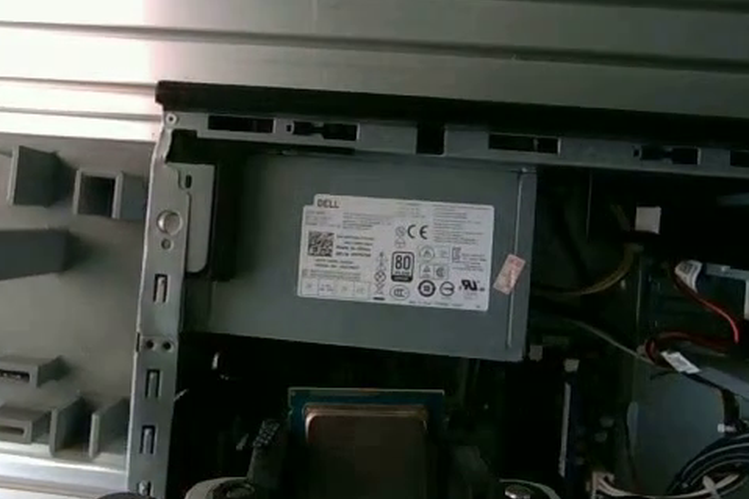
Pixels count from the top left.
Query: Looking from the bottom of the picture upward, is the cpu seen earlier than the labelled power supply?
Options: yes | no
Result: yes
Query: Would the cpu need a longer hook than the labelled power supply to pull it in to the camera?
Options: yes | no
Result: no
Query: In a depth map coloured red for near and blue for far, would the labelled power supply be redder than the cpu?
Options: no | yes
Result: no
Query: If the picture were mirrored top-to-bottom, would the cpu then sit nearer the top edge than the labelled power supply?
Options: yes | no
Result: yes
